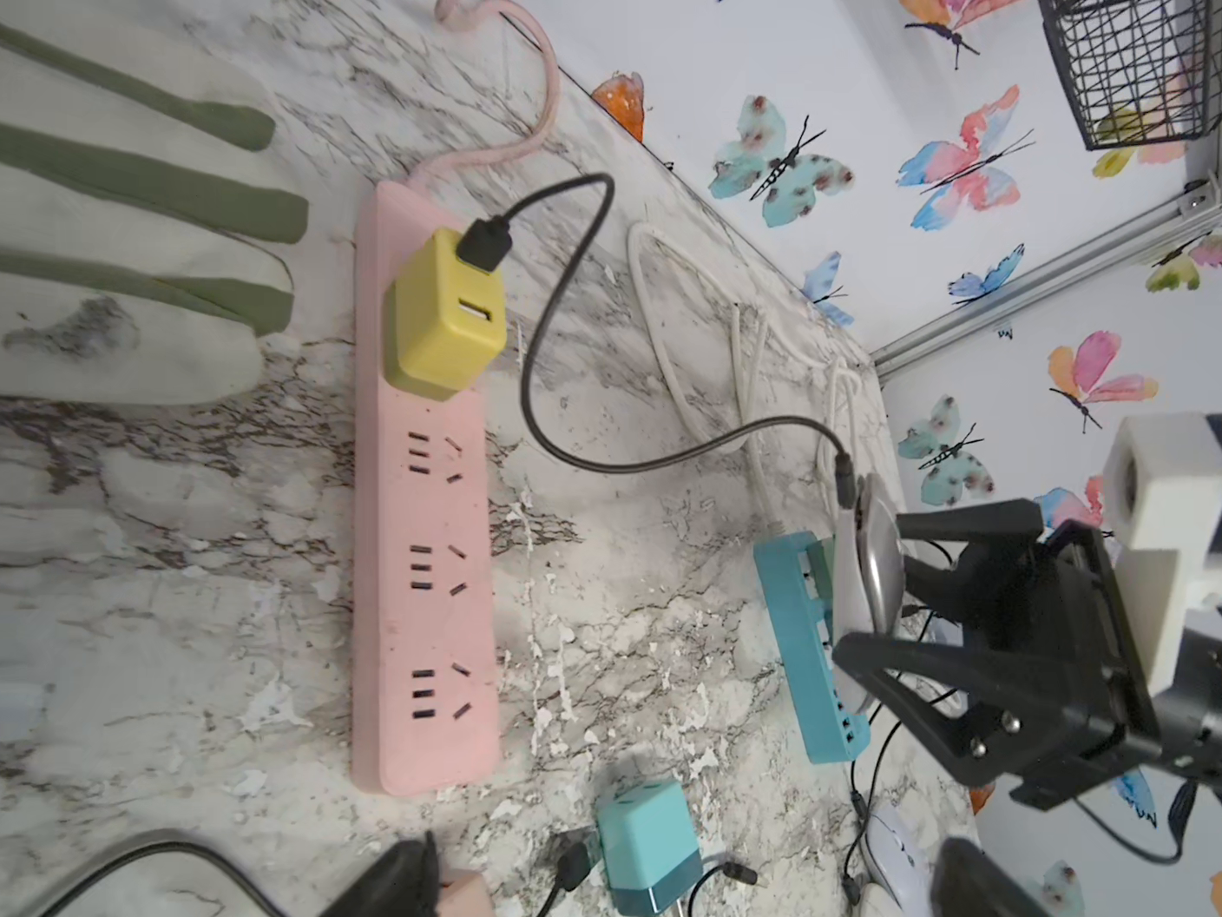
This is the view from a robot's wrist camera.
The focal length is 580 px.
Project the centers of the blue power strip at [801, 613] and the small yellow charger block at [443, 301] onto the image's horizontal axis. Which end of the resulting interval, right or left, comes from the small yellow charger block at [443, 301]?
left
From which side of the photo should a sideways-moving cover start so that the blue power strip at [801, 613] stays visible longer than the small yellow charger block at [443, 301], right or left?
left
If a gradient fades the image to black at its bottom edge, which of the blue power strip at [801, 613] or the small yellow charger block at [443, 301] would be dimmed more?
the blue power strip
